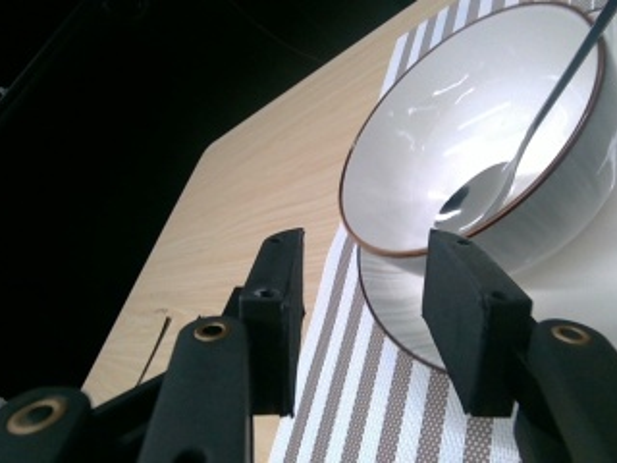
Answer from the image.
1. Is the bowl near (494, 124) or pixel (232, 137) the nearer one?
bowl near (494, 124)
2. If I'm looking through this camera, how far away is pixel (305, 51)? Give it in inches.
60
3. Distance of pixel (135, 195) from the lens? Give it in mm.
1302
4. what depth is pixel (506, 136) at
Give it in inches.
7
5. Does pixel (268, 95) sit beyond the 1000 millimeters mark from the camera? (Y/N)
Y.
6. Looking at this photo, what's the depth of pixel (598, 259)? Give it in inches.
6
